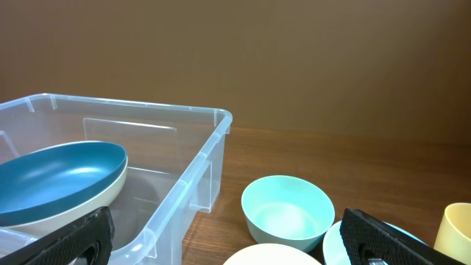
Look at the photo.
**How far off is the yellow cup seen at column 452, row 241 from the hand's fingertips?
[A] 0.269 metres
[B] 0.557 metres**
A

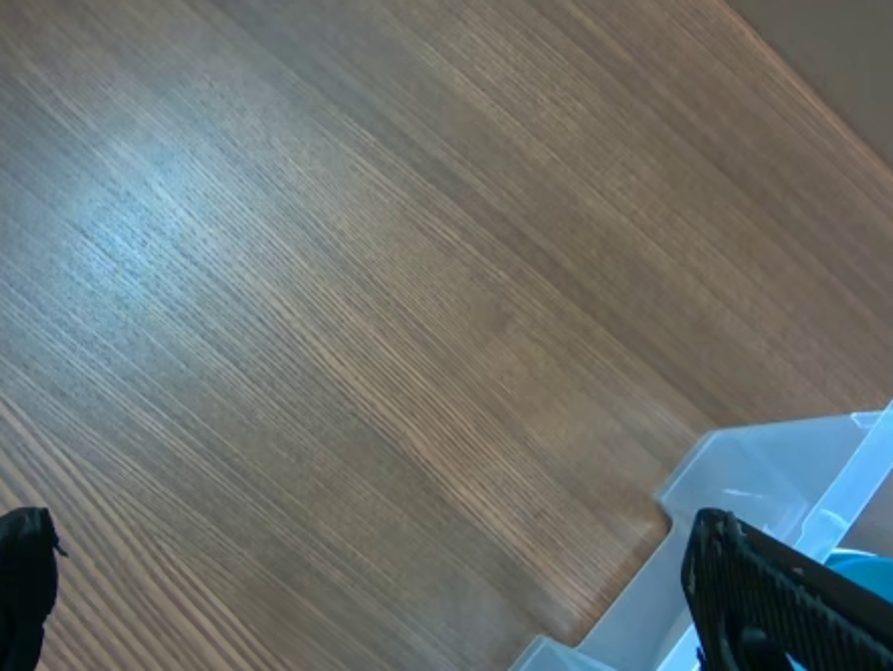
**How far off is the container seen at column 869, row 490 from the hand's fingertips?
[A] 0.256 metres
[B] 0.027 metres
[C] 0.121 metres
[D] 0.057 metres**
A

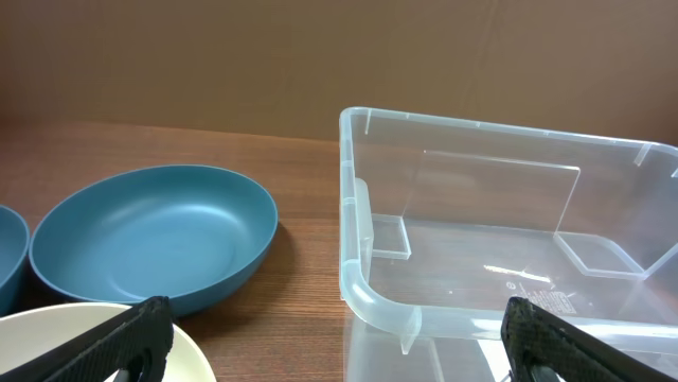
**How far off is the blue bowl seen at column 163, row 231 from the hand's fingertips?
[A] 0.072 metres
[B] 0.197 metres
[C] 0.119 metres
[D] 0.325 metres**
D

